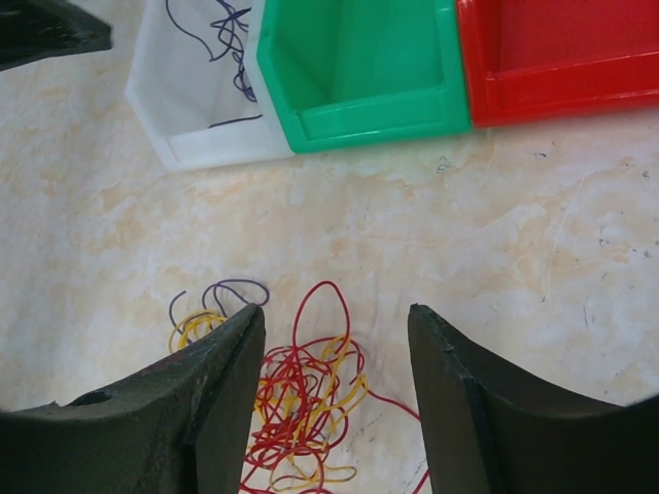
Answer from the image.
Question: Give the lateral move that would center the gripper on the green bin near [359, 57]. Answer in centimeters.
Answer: Right: 1.2 cm

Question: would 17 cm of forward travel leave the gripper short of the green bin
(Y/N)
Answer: Y

